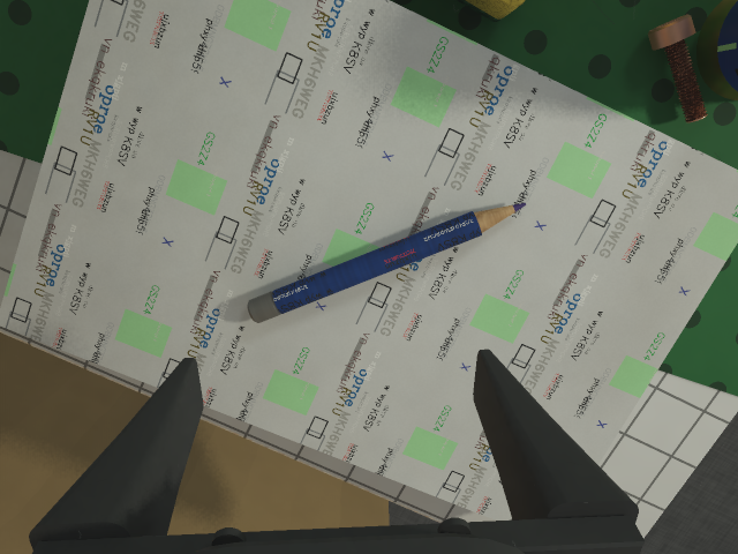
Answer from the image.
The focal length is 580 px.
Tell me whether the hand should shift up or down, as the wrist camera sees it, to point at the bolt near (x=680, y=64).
up
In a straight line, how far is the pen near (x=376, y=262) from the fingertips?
3.1 inches
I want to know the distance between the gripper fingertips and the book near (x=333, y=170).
3.8 inches
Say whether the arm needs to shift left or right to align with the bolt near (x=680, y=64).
right
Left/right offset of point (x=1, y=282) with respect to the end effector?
left 5.9 inches
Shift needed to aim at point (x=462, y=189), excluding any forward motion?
right 1.9 inches, up 0.7 inches
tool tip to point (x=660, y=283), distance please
5.8 inches
